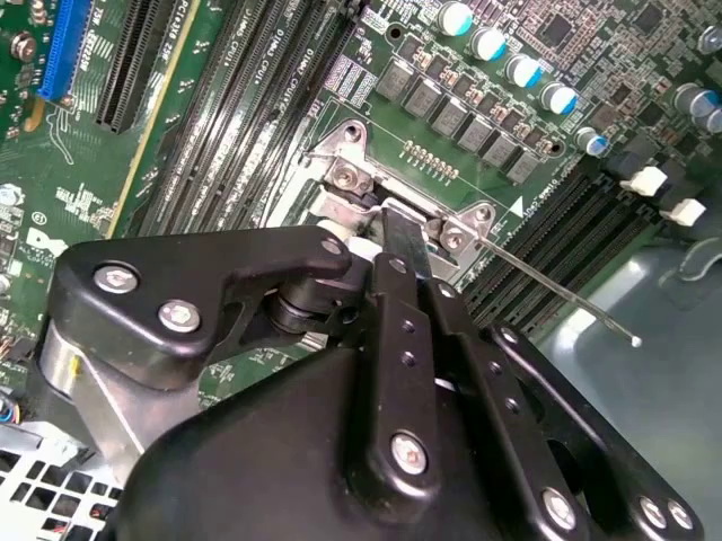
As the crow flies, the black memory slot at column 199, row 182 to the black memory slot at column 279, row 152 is three centimetres.
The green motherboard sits fifteen centimetres from the camera.
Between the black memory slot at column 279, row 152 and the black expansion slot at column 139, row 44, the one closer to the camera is the black expansion slot.
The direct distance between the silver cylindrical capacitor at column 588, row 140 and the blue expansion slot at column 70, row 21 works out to sixteen centimetres.
